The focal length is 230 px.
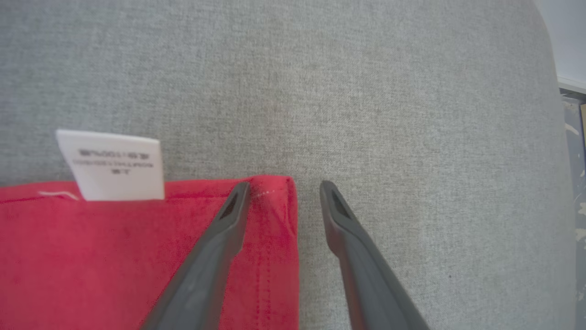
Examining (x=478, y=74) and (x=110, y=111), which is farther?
(x=478, y=74)

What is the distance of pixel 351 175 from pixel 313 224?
0.106 ft

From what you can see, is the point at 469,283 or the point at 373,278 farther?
the point at 469,283

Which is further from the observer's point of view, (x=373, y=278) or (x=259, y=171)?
(x=259, y=171)

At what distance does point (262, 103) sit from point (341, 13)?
0.074 metres

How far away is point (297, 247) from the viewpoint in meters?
0.109

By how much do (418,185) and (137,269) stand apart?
144 millimetres

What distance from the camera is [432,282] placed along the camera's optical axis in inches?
4.89

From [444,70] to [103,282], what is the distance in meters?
0.212

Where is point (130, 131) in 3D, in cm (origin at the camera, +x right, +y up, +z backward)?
(-7.1, 2.2, -9.5)

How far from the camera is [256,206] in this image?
108 mm

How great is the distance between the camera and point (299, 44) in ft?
0.386

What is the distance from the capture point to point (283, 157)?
0.356 ft

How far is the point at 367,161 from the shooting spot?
119 mm

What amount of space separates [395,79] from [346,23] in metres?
0.043

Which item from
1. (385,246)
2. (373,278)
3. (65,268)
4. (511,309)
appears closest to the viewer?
(373,278)

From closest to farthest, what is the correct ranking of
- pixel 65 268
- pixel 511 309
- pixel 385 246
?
pixel 65 268 → pixel 385 246 → pixel 511 309

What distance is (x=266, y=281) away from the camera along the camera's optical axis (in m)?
0.108

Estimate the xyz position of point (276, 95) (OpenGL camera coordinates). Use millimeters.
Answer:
(-9, 43, -111)

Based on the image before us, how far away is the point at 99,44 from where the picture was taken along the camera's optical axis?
9.7cm

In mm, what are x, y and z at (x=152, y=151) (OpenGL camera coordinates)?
(-44, 10, -69)

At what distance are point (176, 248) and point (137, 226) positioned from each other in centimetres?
1.8

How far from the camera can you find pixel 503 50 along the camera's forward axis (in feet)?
0.520
